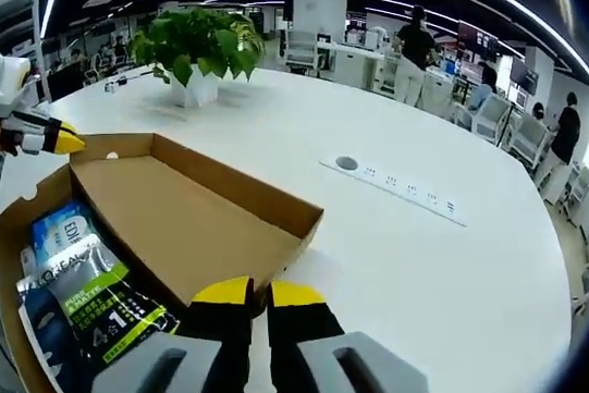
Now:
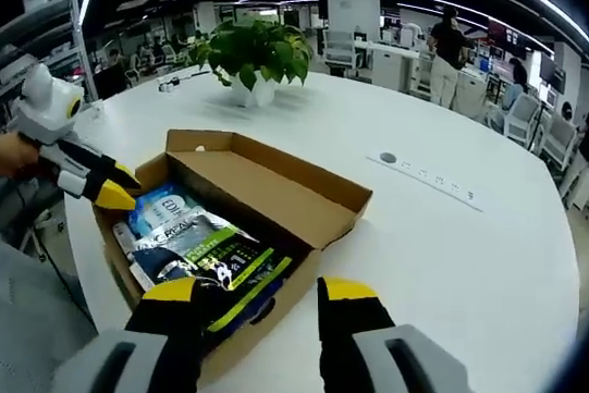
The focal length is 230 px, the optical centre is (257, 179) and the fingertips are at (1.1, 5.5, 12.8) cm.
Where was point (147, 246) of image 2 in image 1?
[32, 285]
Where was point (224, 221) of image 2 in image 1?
[115, 259]
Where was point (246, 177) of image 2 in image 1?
[162, 193]
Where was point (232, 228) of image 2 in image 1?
[120, 271]
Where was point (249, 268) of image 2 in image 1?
[131, 334]
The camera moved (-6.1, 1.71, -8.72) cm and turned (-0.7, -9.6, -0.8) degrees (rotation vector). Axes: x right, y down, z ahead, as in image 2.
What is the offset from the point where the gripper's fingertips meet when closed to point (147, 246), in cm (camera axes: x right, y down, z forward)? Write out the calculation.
Match in image 1: (32, 285)
Lens distortion: too large to triangulate
Depth: about 24.3 cm
Right of the camera: about -13.1 cm
Down from the camera: about 8.1 cm
Offset = (right, down, depth) - fingertips = (-13.1, 8.1, 24.3) - (1.1, 5.5, 12.8) = (-14.2, 2.6, 11.5) cm
If I closed now, would that point be between the fingertips? no
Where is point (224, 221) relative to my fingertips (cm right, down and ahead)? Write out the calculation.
Match in image 1: (115, 259)
Lens distortion: too large to triangulate
Depth: about 28.3 cm
Right of the camera = (x - centre x) * depth / focal length = (224 - 257) * 28.3 / 230 = -4.1 cm
Down from the camera = (y - centre y) * depth / focal length = (221 - 179) * 28.3 / 230 = 5.2 cm
Offset = (right, down, depth) - fingertips = (-4.1, 5.2, 28.3) - (1.1, 5.5, 12.8) = (-5.2, -0.3, 15.5) cm
If I closed now, would that point be between the fingertips? no
